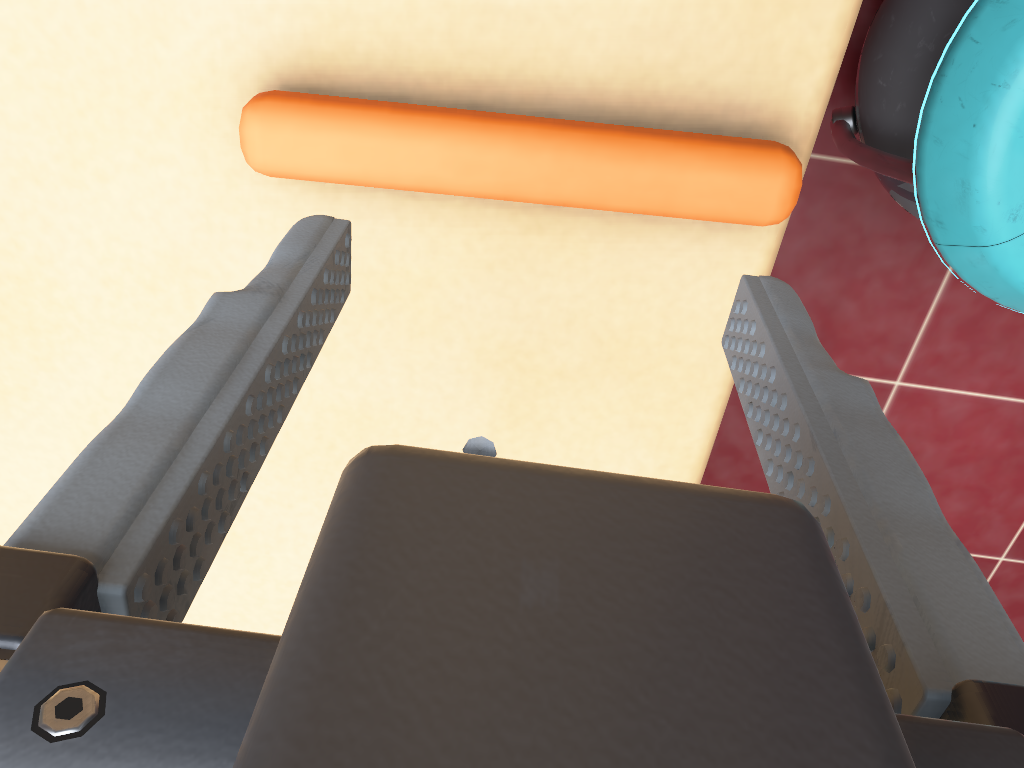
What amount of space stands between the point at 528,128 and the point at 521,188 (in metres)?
0.018

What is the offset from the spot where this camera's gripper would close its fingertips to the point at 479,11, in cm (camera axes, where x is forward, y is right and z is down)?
(7.8, -1.6, -9.4)

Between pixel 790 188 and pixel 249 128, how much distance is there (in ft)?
0.552

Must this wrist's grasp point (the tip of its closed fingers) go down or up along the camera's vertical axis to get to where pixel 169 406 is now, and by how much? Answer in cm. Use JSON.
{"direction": "down", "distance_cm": 2.4}

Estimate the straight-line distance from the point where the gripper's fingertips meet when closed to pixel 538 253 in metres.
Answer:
0.122

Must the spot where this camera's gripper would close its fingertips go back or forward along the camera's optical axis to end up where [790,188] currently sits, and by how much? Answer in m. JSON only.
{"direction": "forward", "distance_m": 0.078}

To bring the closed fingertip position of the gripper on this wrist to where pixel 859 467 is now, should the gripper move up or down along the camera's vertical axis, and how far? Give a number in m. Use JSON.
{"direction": "down", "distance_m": 0.033}

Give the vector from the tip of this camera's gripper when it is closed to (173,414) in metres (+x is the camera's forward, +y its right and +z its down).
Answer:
(-0.066, -0.050, 0.025)

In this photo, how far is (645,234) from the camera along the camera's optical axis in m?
0.281

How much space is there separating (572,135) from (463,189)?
0.038 metres

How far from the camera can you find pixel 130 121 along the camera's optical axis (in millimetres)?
268

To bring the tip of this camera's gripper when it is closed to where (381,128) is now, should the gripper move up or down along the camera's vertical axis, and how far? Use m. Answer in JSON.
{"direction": "up", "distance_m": 0.057}

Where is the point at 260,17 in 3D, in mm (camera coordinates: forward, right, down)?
(249, -79, -116)

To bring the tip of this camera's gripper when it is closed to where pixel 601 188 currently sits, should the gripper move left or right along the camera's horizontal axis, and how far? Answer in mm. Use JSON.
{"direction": "right", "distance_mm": 22}

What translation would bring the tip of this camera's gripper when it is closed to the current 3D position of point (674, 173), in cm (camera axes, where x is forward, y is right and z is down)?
(7.6, 4.4, -4.3)

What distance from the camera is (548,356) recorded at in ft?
1.012

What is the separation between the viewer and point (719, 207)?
0.815ft

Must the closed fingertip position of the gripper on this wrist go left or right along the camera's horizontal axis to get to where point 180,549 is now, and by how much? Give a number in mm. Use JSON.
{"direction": "left", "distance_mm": 44}

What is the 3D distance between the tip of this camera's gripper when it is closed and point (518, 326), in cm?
13.5

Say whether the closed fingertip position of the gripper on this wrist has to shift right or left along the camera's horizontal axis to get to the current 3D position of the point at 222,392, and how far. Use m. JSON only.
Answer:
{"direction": "left", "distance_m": 0.046}
